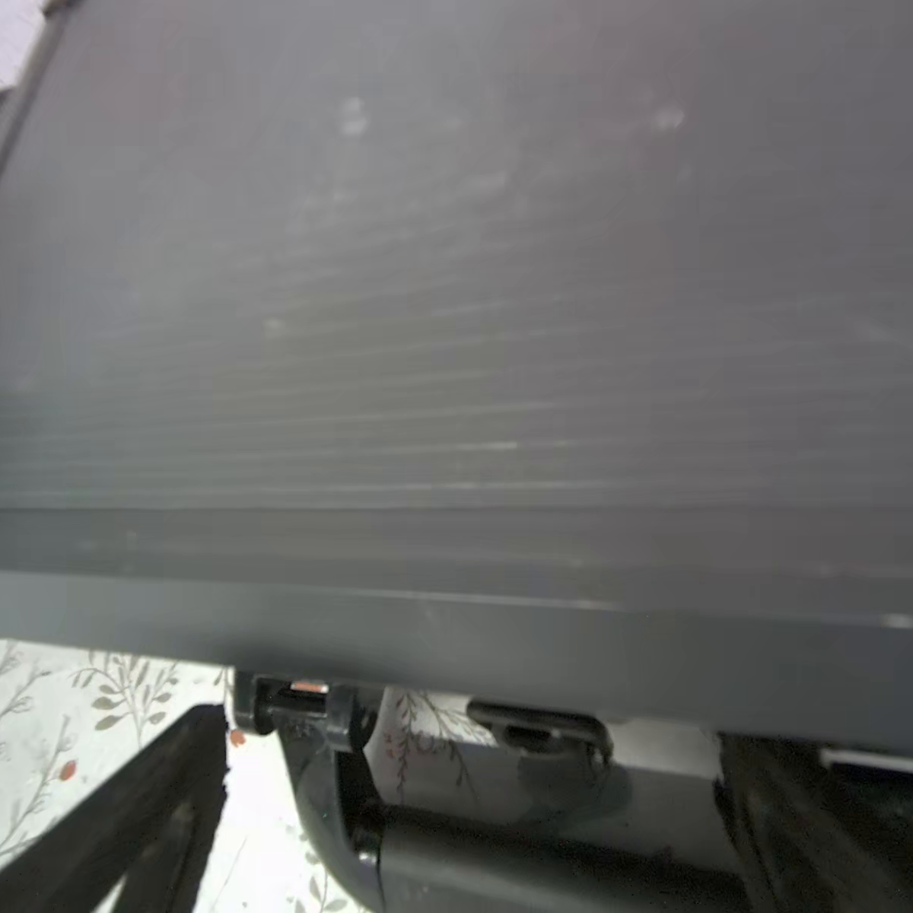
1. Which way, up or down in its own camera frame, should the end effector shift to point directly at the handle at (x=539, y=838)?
down
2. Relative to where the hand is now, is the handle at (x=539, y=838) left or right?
right
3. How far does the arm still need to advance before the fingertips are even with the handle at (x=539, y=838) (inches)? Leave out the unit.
0.3
